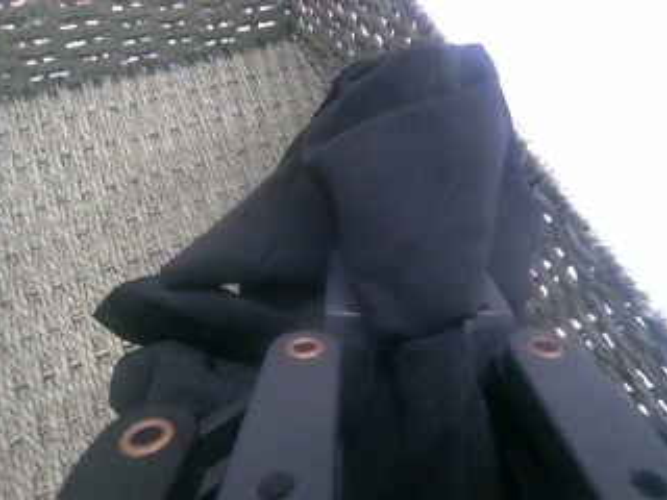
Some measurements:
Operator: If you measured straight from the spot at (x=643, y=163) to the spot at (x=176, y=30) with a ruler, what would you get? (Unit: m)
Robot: 0.346 meters
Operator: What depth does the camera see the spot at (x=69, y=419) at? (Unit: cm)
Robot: 20.8 centimeters
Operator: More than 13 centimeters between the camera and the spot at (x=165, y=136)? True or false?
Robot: True
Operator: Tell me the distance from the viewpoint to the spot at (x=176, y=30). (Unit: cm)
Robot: 29.9 centimeters
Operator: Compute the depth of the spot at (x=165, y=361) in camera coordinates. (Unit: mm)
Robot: 147 millimeters
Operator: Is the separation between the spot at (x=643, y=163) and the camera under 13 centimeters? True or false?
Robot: False
